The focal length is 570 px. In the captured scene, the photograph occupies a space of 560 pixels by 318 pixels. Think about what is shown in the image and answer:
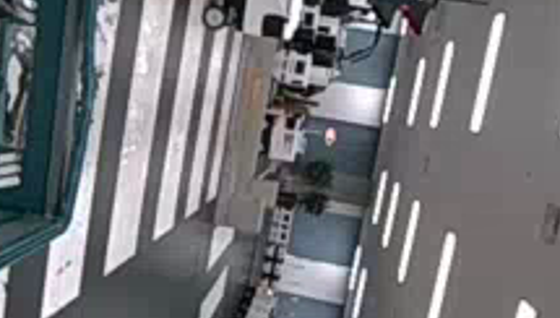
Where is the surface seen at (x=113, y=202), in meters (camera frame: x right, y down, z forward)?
(-0.937, 0.241, 3.086)

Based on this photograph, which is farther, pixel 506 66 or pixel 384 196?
pixel 384 196

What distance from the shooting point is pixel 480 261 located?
529.9cm

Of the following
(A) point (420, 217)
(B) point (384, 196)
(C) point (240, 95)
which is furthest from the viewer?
(B) point (384, 196)

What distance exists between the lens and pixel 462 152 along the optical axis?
263.13 inches

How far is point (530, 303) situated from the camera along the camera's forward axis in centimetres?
402.6

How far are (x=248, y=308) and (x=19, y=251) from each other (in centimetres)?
1129.2

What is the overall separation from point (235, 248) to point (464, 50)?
183.19 inches

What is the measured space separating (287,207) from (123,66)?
12.050 m

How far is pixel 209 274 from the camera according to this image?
704.7 centimetres

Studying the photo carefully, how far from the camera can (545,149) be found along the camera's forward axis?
169.83 inches

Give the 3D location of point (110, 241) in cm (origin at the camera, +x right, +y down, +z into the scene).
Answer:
(-98.0, 47.4, 317.0)

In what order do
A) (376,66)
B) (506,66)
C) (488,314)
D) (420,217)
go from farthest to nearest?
(376,66) → (420,217) → (506,66) → (488,314)

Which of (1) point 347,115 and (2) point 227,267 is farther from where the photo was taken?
(1) point 347,115

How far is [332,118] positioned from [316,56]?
17.231 feet

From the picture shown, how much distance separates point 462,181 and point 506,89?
1291 millimetres

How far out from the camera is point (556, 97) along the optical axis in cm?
434.3

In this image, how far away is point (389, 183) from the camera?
11756mm

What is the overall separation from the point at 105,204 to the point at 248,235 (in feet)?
26.894

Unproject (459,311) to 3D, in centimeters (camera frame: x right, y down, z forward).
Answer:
(169.9, 146.3, 557.0)

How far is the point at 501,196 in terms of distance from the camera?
5.081 meters

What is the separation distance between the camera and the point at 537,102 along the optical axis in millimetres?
4667
